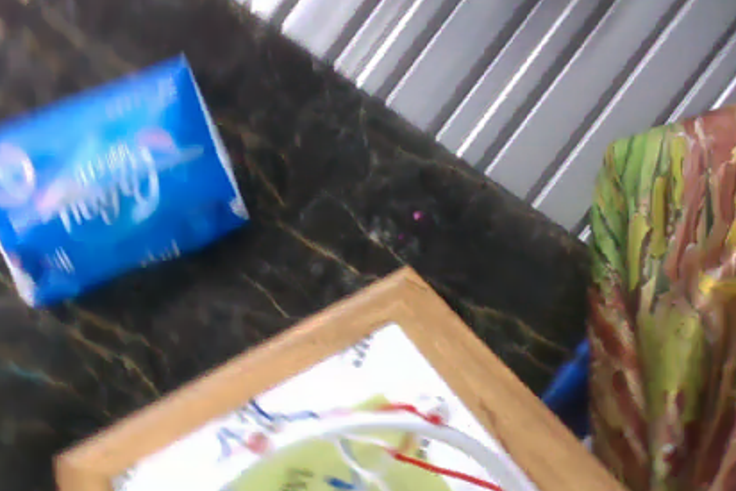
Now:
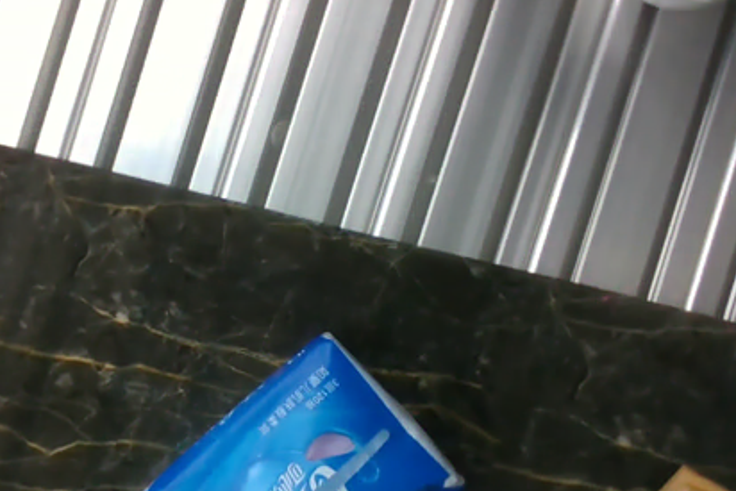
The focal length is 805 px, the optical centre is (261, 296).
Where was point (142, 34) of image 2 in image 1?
out of view
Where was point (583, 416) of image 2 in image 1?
[353, 207]
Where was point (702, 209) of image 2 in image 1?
[494, 86]
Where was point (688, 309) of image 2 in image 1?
[458, 154]
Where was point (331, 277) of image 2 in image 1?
[204, 28]
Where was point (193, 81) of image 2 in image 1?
out of view
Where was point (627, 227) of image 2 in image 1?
[437, 78]
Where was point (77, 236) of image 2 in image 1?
out of view
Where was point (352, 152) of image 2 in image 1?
out of view
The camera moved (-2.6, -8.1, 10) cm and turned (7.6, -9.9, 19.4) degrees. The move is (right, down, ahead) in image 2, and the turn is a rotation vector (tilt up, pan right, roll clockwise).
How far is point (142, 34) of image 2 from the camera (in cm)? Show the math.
Match in image 1: out of view, so can't triangulate
Depth ≈ 40.9 cm
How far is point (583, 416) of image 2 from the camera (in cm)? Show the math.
Match in image 1: (353, 207)
Lens distortion: small
With the camera's turn undone = (353, 207) rotated by (-7.6, 9.9, -19.4) degrees = (476, 261)
Shift in y = 261 - 416 = -155 px
Pixels from centre = 261 - 296 = -35 px
Depth = (focal length × move down - pixels from centre × move ahead) / shift = (805 × (-8.1) - (-35) × 10) / (-155) = (-6520.5 - (-350)) / (-155) = -6170.5 / (-155) = 39.8 cm
